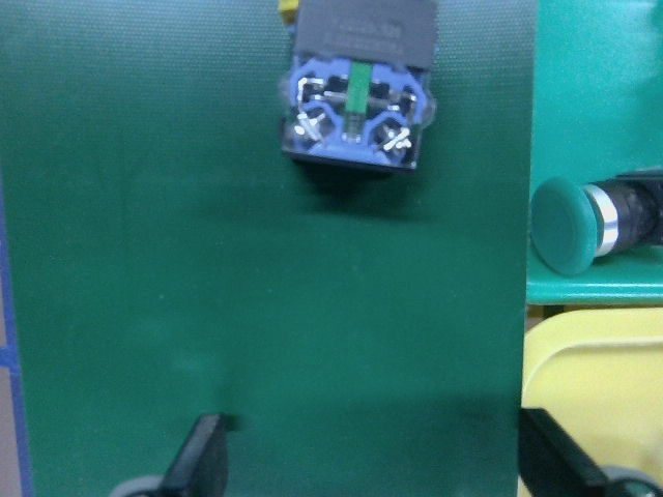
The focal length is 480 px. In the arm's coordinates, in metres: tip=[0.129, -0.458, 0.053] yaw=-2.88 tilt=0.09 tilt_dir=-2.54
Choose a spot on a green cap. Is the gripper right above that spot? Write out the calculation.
Green cap: at (565, 227)
Spot straight below the gripper: (368, 421)
Gap right in the image ≈ 0.080 m
Gap up in the image ≈ 0.062 m
Image right, in the arm's axes = (cos(yaw), sin(yaw)) = (cos(-2.88), sin(-2.88)) = (-0.966, -0.259)
Image up, in the arm's axes = (-sin(yaw), cos(yaw)) = (0.259, -0.966)
Move = gap right * image right + gap up * image up = 0.080 * (-0.966, -0.259) + 0.062 * (0.259, -0.966) = (-0.061, -0.081) m
Target = tip + move = (0.129, -0.458) + (-0.061, -0.081) = (0.068, -0.539) m
Distance to move = sqrt((-0.061)^2 + (-0.081)^2) = 0.101 m
Lined up (within 0.02 m)? 0.101 >= 0.02, so no
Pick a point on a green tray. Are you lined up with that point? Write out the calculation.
Green tray: at (599, 51)
Spot straight below the gripper: (368, 421)
Gap right in the image ≈ 0.110 m
Gap up in the image ≈ 0.136 m
Image right, in the arm's axes = (cos(yaw), sin(yaw)) = (cos(-2.88), sin(-2.88)) = (-0.966, -0.259)
Image up, in the arm's axes = (-sin(yaw), cos(yaw)) = (0.259, -0.966)
Move = gap right * image right + gap up * image up = 0.110 * (-0.966, -0.259) + 0.136 * (0.259, -0.966) = (-0.071, -0.160) m
Target = tip + move = (0.129, -0.458) + (-0.071, -0.160) = (0.058, -0.618) m
Distance to move = sqrt((-0.071)^2 + (-0.160)^2) = 0.175 m
Lined up (within 0.02 m)? 0.175 >= 0.02, so no
